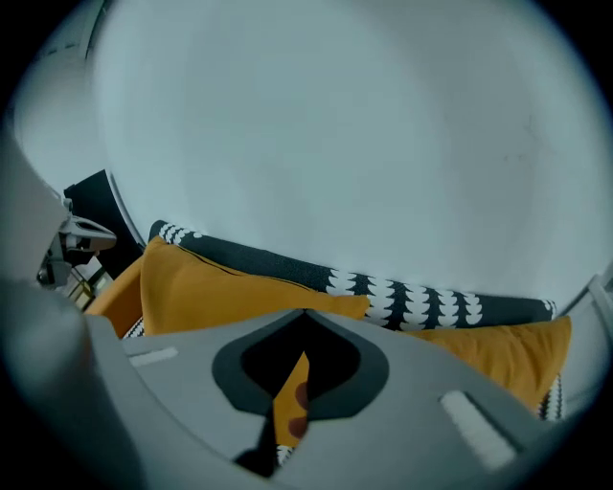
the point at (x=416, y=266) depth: 20 cm
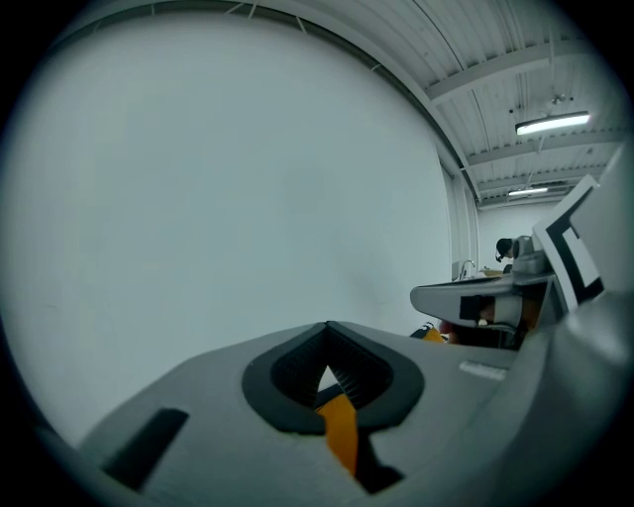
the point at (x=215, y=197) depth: 31 cm
